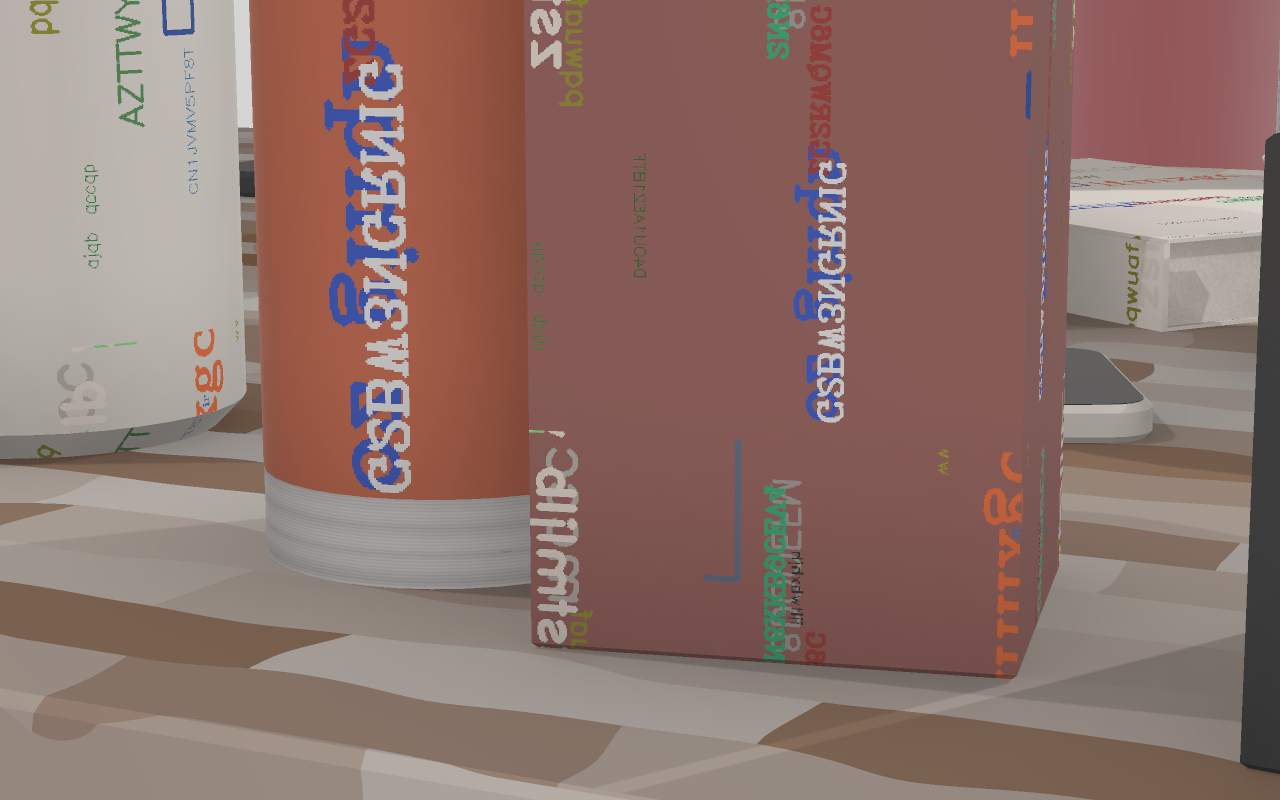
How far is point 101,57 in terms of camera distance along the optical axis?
20.20 inches

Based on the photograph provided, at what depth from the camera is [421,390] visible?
41.9 cm

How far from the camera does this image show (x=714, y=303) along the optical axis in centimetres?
37.5

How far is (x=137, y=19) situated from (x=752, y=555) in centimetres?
20.5

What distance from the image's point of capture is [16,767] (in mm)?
371

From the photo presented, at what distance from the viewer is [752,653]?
383mm

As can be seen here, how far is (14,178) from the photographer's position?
512 millimetres

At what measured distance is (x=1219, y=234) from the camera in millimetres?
686

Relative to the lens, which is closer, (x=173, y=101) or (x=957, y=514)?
(x=957, y=514)

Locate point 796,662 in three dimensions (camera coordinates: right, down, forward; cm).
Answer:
(2.3, 3.9, 38.2)

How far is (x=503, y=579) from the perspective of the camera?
427mm

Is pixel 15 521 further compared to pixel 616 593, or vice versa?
pixel 15 521

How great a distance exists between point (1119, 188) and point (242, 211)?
1.100 feet

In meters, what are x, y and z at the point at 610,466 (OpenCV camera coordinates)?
(-0.004, 0.010, 0.383)

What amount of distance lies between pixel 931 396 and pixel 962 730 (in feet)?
0.159

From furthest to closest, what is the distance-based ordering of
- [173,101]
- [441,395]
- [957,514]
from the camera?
1. [173,101]
2. [441,395]
3. [957,514]

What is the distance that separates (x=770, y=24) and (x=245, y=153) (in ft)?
2.779

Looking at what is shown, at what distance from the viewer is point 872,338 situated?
370 mm

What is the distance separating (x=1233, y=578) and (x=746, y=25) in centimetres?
13.4

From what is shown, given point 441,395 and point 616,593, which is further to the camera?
point 441,395

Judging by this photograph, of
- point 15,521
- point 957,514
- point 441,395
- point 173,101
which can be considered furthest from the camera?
point 173,101

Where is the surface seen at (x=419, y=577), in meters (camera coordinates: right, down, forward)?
(-0.036, 0.029, 0.425)

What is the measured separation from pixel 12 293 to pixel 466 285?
139mm
